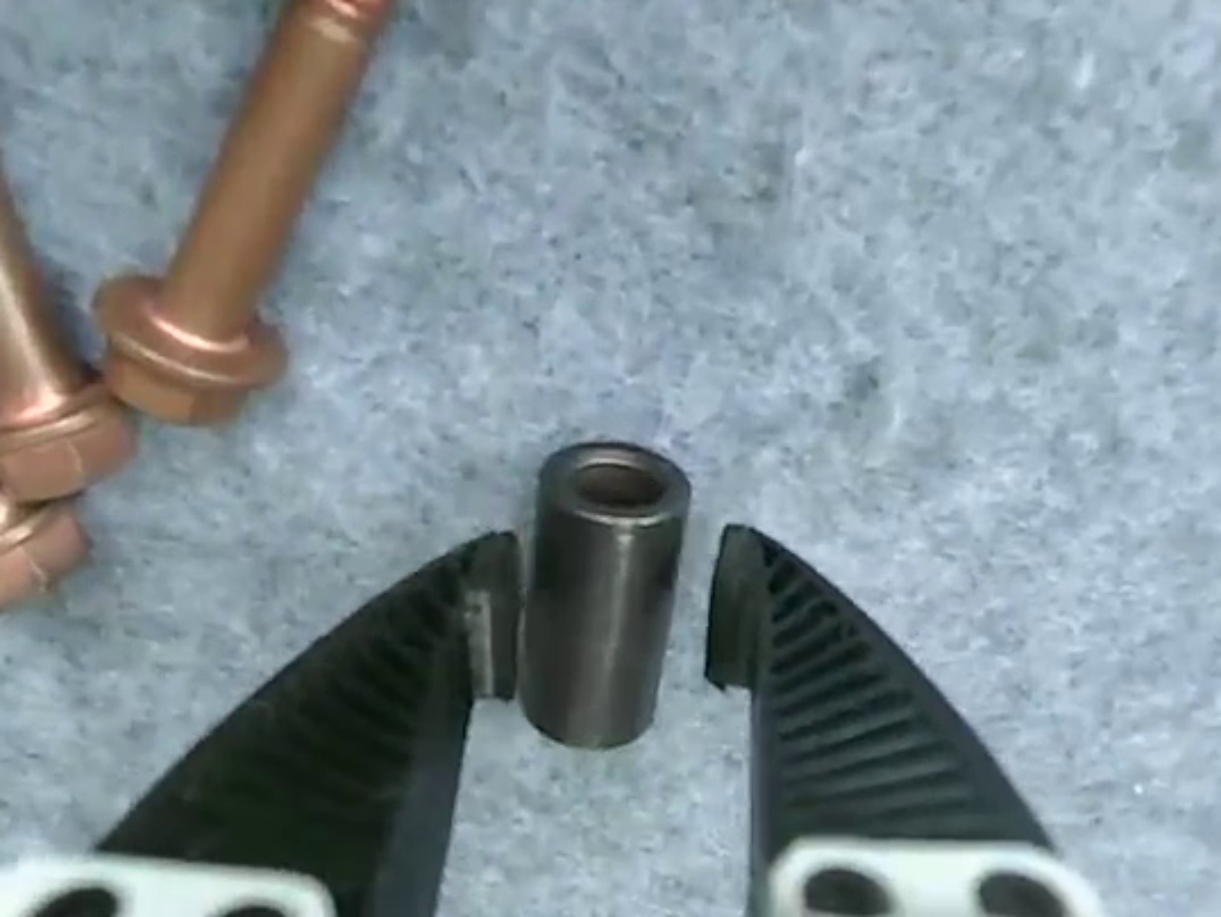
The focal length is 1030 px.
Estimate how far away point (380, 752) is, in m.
0.088
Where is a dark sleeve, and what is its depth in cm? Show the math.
Location: (607, 645)
Edges: (571, 744), (620, 444)
Span in pixels = √((620 − 571)² + (744 − 444)²) = 304 px
Physical span ≈ 3.4 cm
Depth = focal length × physical span / span in pixels = 1030 × 3.4 / 304 = 11.5 cm
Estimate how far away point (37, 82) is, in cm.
11.0
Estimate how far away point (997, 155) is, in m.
0.112
